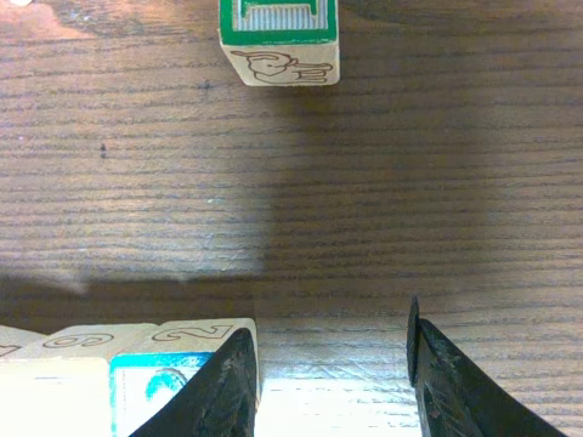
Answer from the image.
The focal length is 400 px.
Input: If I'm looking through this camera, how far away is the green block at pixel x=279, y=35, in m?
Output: 0.09 m
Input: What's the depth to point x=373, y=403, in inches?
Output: 5 in
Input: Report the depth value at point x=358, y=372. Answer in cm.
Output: 12 cm
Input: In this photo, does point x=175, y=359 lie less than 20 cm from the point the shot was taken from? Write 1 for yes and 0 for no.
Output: 1
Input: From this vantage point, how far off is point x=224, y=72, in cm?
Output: 12 cm
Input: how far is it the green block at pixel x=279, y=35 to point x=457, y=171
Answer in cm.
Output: 7 cm
